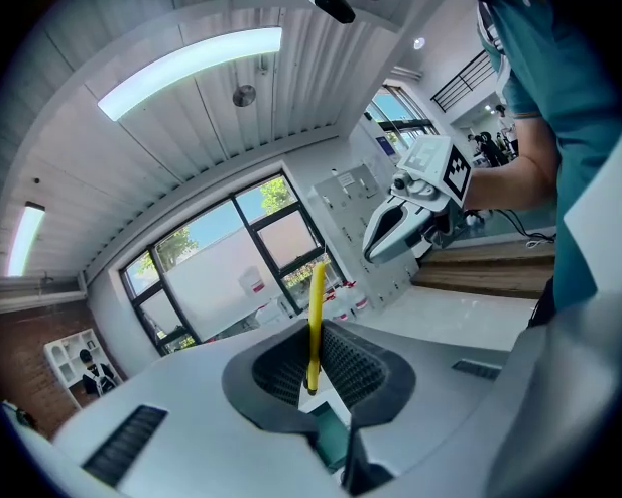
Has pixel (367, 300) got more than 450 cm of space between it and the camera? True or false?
False.
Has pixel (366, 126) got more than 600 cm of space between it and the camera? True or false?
False.
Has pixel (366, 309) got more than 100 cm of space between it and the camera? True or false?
True.
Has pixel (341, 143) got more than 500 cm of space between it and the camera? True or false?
False.
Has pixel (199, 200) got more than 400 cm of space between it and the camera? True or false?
False.
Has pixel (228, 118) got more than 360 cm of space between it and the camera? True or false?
False.
